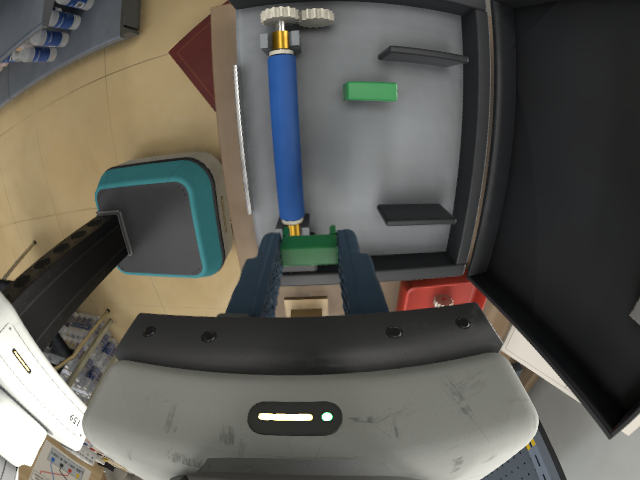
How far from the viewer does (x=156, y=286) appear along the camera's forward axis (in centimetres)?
126.5

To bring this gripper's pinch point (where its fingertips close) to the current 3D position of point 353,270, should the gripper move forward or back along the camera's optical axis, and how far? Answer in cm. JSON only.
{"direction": "back", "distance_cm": 4.5}

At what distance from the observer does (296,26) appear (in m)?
0.15

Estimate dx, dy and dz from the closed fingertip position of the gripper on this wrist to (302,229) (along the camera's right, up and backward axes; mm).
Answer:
(-6, 11, -30)

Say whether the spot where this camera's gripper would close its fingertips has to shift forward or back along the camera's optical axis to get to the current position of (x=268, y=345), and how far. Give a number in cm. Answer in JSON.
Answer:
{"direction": "back", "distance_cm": 9.7}

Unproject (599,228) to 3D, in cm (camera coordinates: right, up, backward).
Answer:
(16.3, 0.7, -10.2)

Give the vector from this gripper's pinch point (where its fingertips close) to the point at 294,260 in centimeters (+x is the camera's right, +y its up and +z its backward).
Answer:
(-0.8, -0.8, 1.2)

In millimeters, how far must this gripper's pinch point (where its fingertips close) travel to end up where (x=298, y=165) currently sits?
54

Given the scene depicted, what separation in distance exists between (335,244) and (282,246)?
0.03 m

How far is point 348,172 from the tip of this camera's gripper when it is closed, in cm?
7.2

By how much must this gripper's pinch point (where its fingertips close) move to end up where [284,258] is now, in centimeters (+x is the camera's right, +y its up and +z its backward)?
(-1.3, -0.7, 1.3)

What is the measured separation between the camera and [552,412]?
385mm

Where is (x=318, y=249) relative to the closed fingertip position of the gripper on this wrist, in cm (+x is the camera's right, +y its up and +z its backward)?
(0.5, -0.2, 1.5)

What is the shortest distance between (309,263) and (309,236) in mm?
16

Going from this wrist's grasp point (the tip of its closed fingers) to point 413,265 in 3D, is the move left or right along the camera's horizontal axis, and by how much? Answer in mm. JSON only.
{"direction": "right", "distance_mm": 83}

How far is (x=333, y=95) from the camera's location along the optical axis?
0.18 metres

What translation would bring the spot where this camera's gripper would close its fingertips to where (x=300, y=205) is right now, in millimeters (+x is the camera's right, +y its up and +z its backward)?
(-7, 27, -23)

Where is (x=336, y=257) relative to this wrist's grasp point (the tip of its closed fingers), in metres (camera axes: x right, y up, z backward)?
(0.015, -0.006, 0.012)

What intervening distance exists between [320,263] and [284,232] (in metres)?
0.03

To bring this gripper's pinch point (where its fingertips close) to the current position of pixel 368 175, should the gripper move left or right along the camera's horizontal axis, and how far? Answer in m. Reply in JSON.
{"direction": "right", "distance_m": 0.043}
